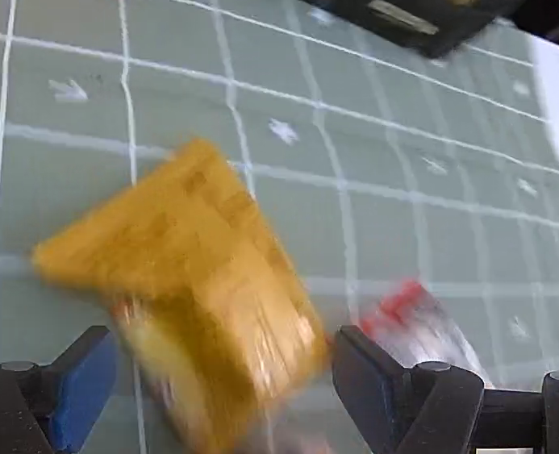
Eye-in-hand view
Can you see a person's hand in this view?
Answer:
No, none visible
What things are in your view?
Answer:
A shiny yellow-orange packet, a red and whitish item, a dark object at the top, a green surface with white grid lines, and gripper fingers
What is the depth value of the yellow snack packet at (198, 283)?
Answer:
about 0.182 m
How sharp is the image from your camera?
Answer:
Blurry, with visible motion blur
how far away is the point at (419, 140) from the camera in this shot
Answer:
about 0.336 m
What distance is there between the point at (202, 452) and the point at (64, 167)?
Answer:
about 0.110 m
